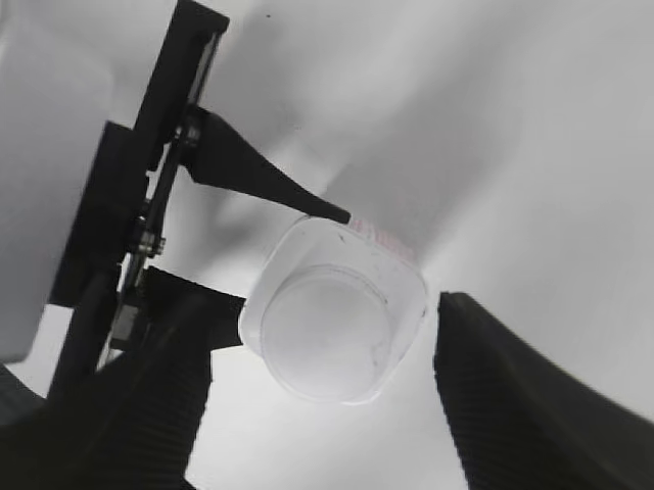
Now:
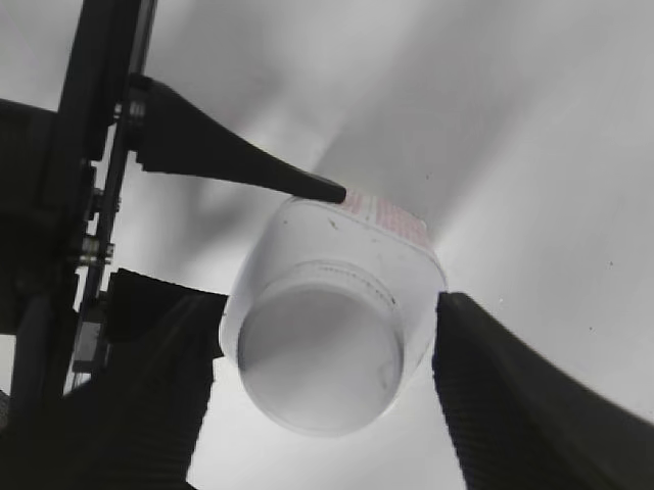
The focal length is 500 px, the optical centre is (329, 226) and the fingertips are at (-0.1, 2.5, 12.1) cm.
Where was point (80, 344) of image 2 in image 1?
[118, 324]
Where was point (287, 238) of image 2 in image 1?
[304, 245]
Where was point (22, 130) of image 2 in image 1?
[104, 140]
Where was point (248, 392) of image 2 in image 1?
[265, 361]
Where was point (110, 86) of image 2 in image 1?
[173, 112]
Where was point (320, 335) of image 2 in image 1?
[328, 320]
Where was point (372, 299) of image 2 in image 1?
[371, 296]
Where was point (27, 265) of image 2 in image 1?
[99, 248]
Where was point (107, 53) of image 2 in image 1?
[175, 87]
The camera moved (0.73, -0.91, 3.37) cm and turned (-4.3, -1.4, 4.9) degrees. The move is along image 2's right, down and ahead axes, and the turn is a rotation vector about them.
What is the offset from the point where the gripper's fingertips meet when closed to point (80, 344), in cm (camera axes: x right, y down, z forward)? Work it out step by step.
Match in image 1: (118, 324)
Lens distortion: small
With the camera's turn undone = (118, 324) rotated by (4.3, 1.4, -4.9) degrees = (142, 301)
Shift in x = 142 − 80 = 62 px
Pixels from centre = 142 − 329 = -187 px
Depth = (focal length × move right − pixels from centre × move ahead) / shift = (500 × 0.73 − (-187) × 3.37) / 62 = (365 − (-630.19)) / 62 = 995.19 / 62 = 16.1 cm
Right of the camera = (x − centre x) × depth / focal length = (80 − 329) × 16.1 / 500 = -8.0 cm
Down from the camera = (y − centre y) × depth / focal length = (344 − 226) × 16.1 / 500 = 3.8 cm
Offset = (right, down, depth) − fingertips = (-8.0, 3.8, 16.1) − (-0.1, 2.5, 12.1) = (-7.9, 1.3, 4.0) cm
If I closed now, would that point be between the fingertips? no
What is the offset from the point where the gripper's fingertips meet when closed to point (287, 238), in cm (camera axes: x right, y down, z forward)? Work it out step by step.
Match in image 1: (304, 245)
Lens distortion: small
With the camera's turn undone = (304, 245) rotated by (4.3, 1.4, -4.9) degrees = (316, 209)
Shift in x = 316 − 287 = 29 px
Pixels from centre = 316 − 329 = -13 px
Depth = (focal length × move right − pixels from centre × move ahead) / shift = (500 × 0.73 − (-13) × 3.37) / 29 = (365 − (-43.81)) / 29 = 408.81 / 29 = 14.1 cm
Right of the camera = (x − centre x) × depth / focal length = (287 − 329) × 14.1 / 500 = -1.2 cm
Down from the camera = (y − centre y) × depth / focal length = (238 − 226) × 14.1 / 500 = 0.3 cm
Offset = (right, down, depth) − fingertips = (-1.2, 0.3, 14.1) − (-0.1, 2.5, 12.1) = (-1.1, -2.2, 2.0) cm
If I closed now, would that point be between the fingertips? no
